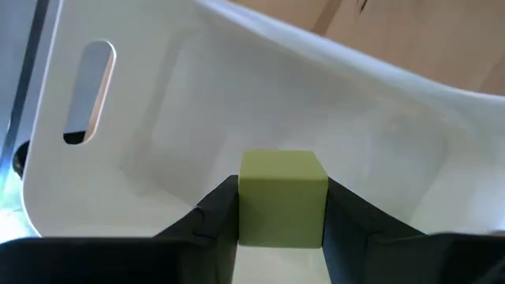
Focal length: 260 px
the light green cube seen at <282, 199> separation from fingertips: 2.3 cm.
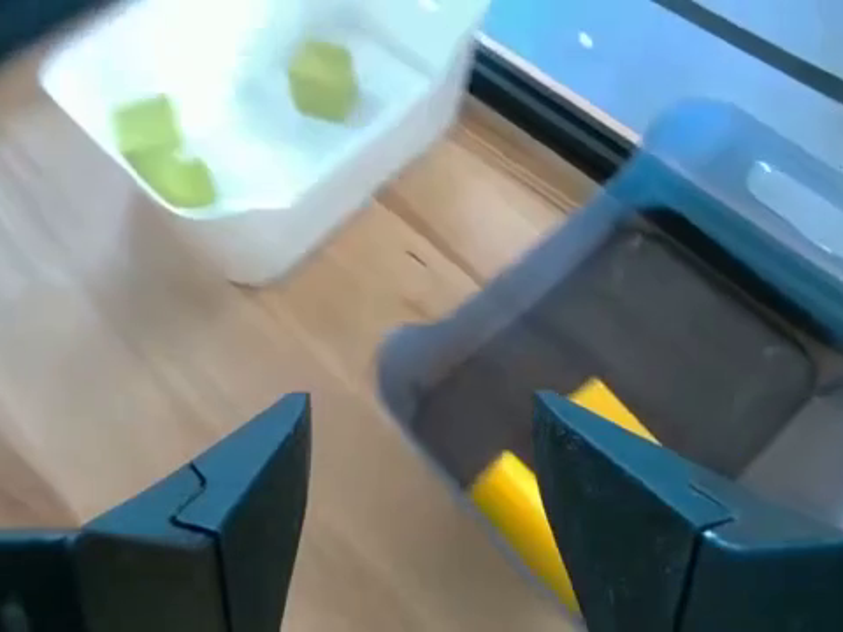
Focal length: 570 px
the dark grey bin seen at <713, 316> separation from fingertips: 24.9 cm.
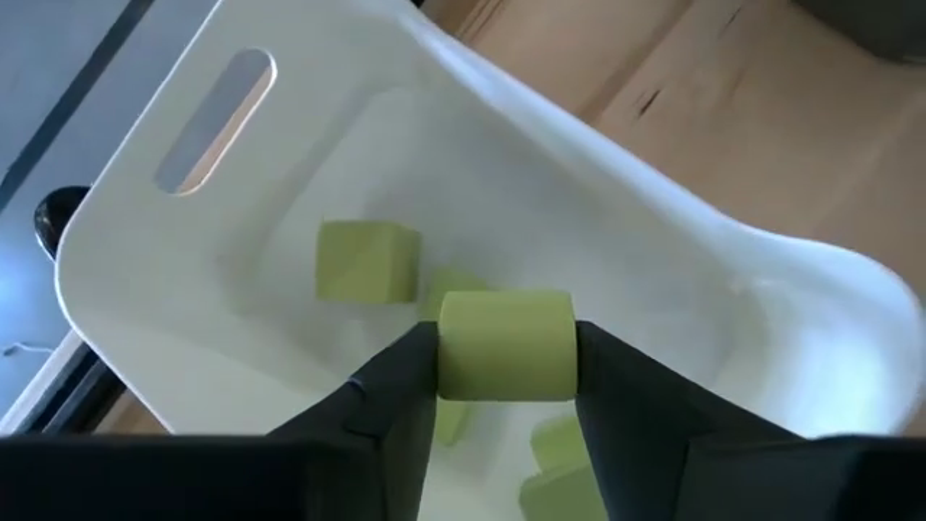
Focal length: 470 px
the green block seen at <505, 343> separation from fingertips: 1.6 cm.
